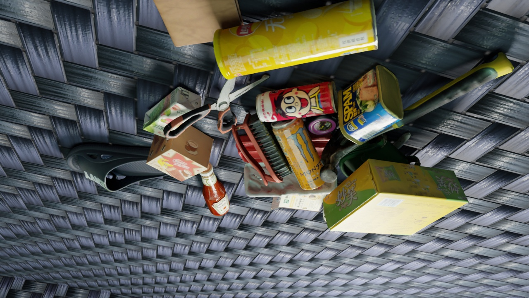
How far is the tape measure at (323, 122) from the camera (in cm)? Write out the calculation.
Edge pixels: (306, 127), (337, 121)
True size across the view: about 5.7 cm
Size in the image = sqrt((337 - 306)^2 + (127 - 121)^2) = 32 px
Focal length: about 380 px
Distance from the camera = focal length * true size / size in the image = 380 * 5.7 / 32 = 67.7 cm
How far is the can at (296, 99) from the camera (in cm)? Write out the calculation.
Edge pixels: (255, 108), (335, 96)
True size across the view: about 13.8 cm
Size in the image = sqrt((335 - 255)^2 + (108 - 96)^2) = 81 px
Distance from the camera = focal length * true size / size in the image = 380 * 13.8 / 81 = 64.7 cm
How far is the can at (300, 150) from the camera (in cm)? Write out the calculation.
Edge pixels: (284, 120), (318, 188)
True size across the view: about 14.1 cm
Size in the image = sqrt((318 - 284)^2 + (188 - 120)^2) = 76 px
Distance from the camera = focal length * true size / size in the image = 380 * 14.1 / 76 = 70.5 cm
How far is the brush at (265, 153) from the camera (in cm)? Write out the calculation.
Edge pixels: (245, 116), (280, 182)
True size across the view: about 14.3 cm
Size in the image = sqrt((280 - 245)^2 + (182 - 116)^2) = 75 px
Distance from the camera = focal length * true size / size in the image = 380 * 14.3 / 75 = 72.5 cm
